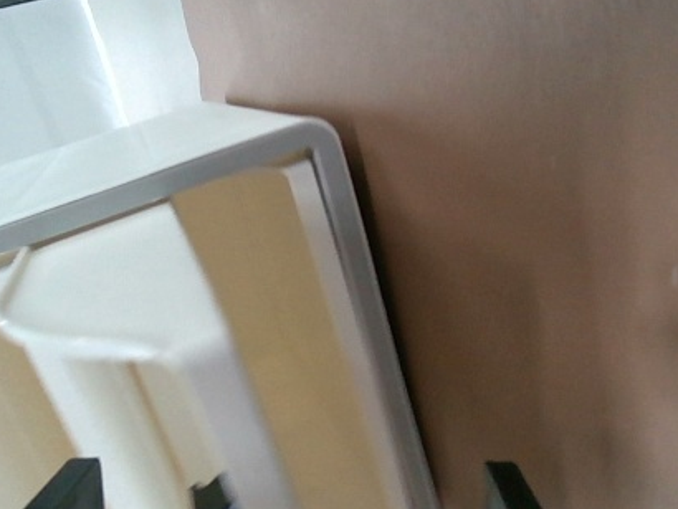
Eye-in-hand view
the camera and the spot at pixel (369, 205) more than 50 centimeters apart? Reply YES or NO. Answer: NO
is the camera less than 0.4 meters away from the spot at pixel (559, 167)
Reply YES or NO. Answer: YES
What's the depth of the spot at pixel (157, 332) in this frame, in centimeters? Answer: 18.1 centimeters
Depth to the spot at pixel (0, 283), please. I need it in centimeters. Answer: 26.4 centimeters
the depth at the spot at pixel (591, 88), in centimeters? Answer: 13.6 centimeters
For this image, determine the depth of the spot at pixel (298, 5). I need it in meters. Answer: 0.305 meters
